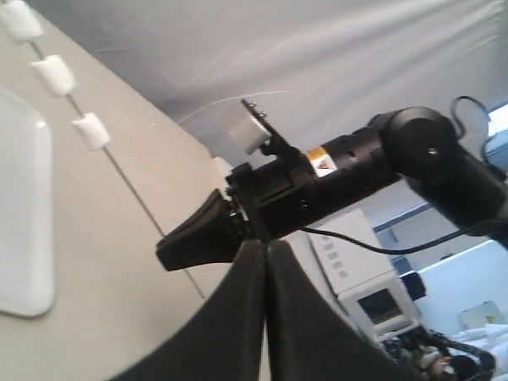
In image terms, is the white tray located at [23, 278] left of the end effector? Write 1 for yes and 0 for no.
1
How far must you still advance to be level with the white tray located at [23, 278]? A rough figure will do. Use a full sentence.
The white tray located at [23, 278] lies ahead of the gripper tips, along the gripper axis, by 21 cm.
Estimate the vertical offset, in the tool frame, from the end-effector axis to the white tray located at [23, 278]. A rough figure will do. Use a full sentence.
The up/down offset of the white tray located at [23, 278] from the tool axis, in the tool frame, is 16 cm down.
